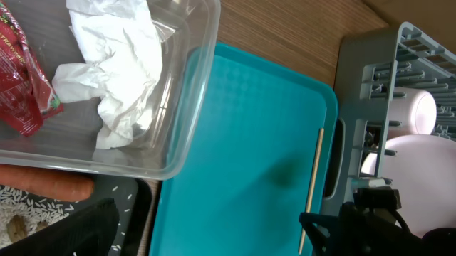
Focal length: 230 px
* **the red wrapper lateral side relative to the gripper:** left
* **the red wrapper approach-axis distance ahead of gripper:** 13 centimetres
